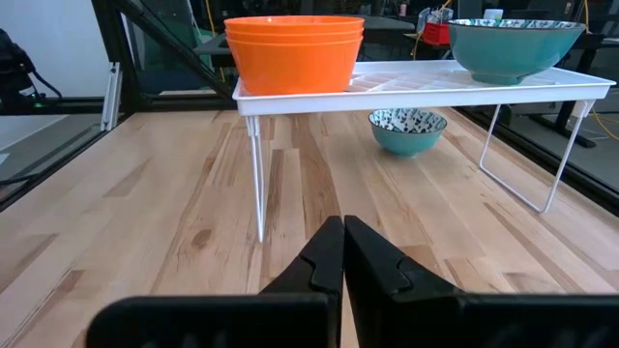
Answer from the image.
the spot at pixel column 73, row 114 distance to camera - 27.8 inches
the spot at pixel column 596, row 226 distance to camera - 13.7 inches
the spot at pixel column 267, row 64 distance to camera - 10.3 inches
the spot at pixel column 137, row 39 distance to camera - 27.6 inches
